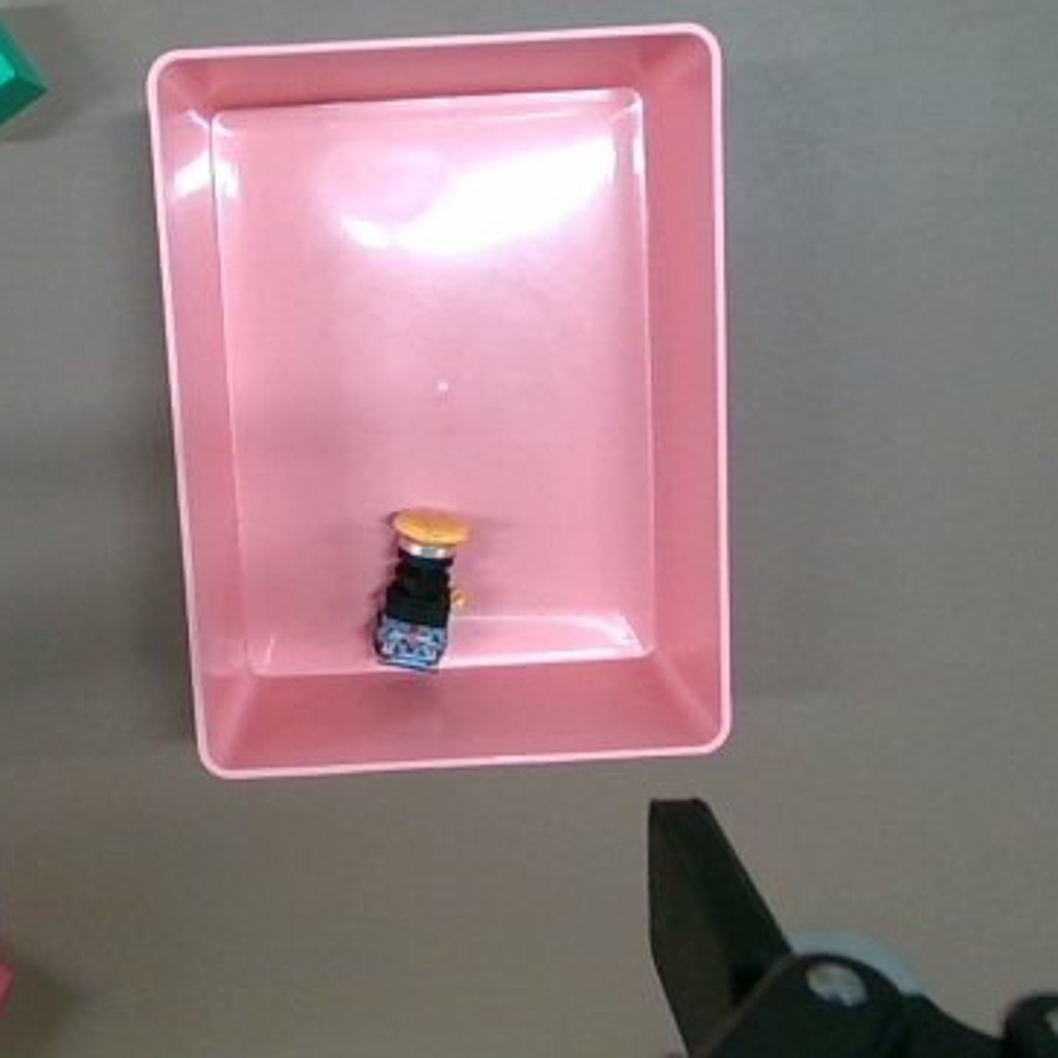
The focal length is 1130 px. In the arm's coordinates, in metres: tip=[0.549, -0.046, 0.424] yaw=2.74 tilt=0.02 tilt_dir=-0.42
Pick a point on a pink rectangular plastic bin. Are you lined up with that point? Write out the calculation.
Pink rectangular plastic bin: at (440, 248)
Spot straight below the gripper: (384, 429)
Error right in the picture ≈ 0.031 m
Error up in the picture ≈ 0.094 m
Picture right, in the arm's axes = (cos(yaw), sin(yaw)) = (cos(2.74), sin(2.74)) = (-0.920, 0.391)
Picture up, in the arm's axes = (-sin(yaw), cos(yaw)) = (-0.391, -0.920)
Move = error right × picture right + error up × picture up = 0.031 × (-0.920, 0.391) + 0.094 × (-0.391, -0.920) = (-0.065, -0.074) m
New position = tip + move = (0.549, -0.046) + (-0.065, -0.074) = (0.484, -0.120) m
Distance to move = √((-0.065)² + (-0.074)²) = 0.098 m
Lined up (within 0.02 m)? 0.098 ≥ 0.02, so no
